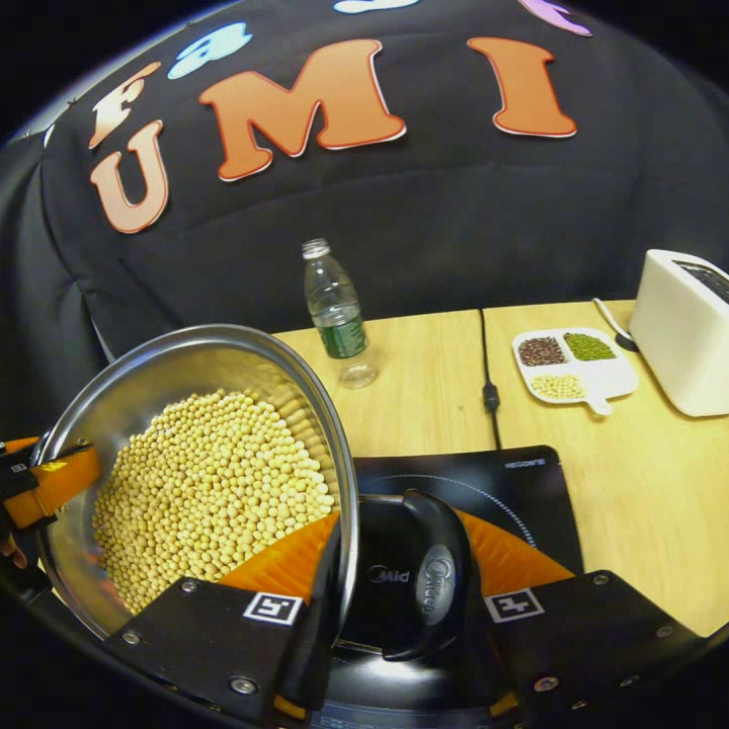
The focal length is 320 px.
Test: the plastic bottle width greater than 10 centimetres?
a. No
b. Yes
a.
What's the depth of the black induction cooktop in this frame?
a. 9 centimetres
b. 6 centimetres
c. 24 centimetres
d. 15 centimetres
c.
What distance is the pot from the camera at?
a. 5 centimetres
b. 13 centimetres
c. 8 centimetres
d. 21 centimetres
d.
